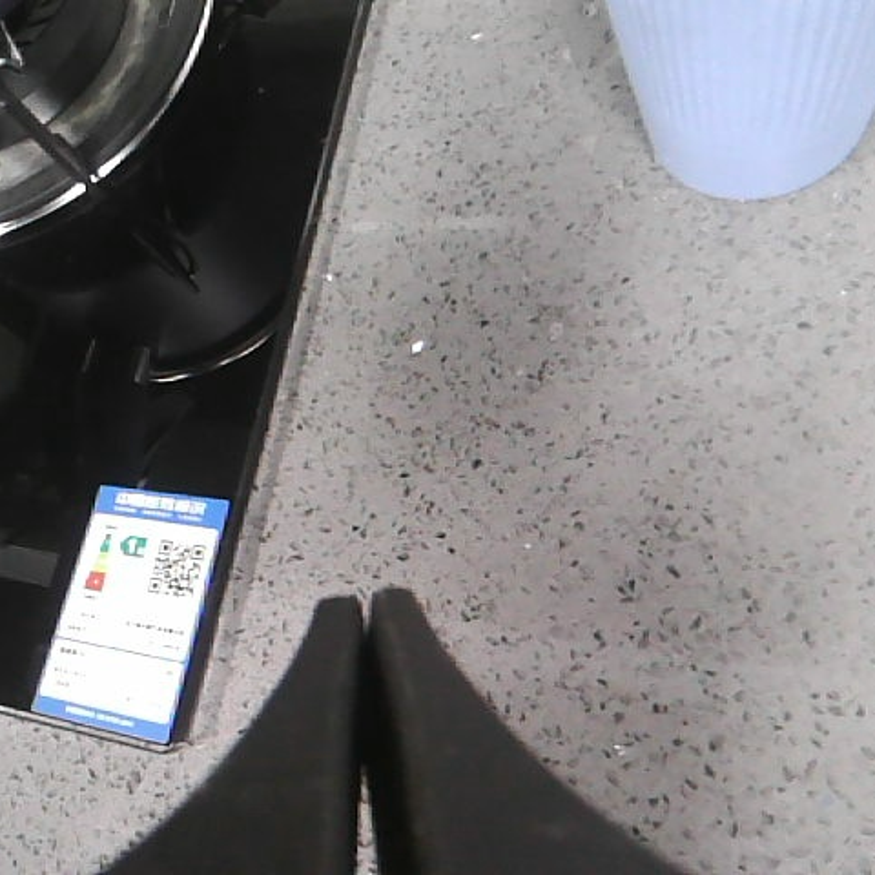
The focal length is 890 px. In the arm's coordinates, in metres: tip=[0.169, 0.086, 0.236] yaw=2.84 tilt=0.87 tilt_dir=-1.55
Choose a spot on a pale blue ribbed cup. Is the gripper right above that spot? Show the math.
Pale blue ribbed cup: at (757, 92)
Going straight down, the gripper lands at: (546, 740)
Error right in the picture ≈ 0.072 m
Error up in the picture ≈ 0.127 m
Picture right, in the arm's axes = (cos(yaw), sin(yaw)) = (cos(2.84), sin(2.84)) = (-0.955, 0.297)
Picture up, in the arm's axes = (-sin(yaw), cos(yaw)) = (-0.297, -0.955)
Move = error right × picture right + error up × picture up = 0.072 × (-0.955, 0.297) + 0.127 × (-0.297, -0.955) = (-0.106, -0.100) m
New position = tip + move = (0.169, 0.086) + (-0.106, -0.100) = (0.063, -0.014) m
Distance to move = √((-0.106)² + (-0.100)²) = 0.146 m
Lined up (within 0.02 m)? 0.146 ≥ 0.02, so no
